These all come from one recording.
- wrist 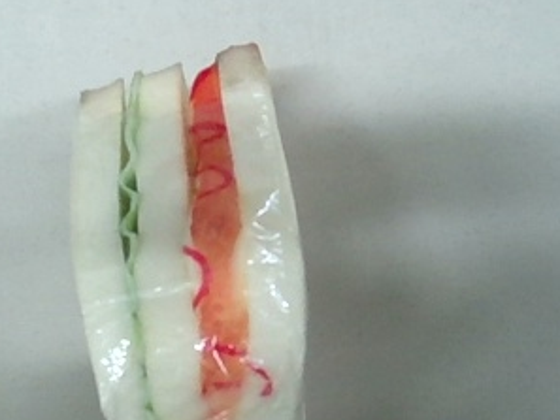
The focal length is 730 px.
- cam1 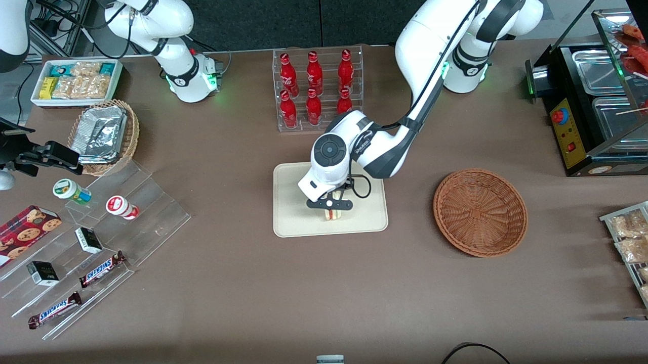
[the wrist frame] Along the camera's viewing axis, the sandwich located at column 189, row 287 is 6 inches out.
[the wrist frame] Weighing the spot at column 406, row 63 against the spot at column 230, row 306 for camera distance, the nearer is the spot at column 230, row 306.
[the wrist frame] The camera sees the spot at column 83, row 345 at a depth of 10 inches.
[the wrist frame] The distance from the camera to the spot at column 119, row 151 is 6 inches.
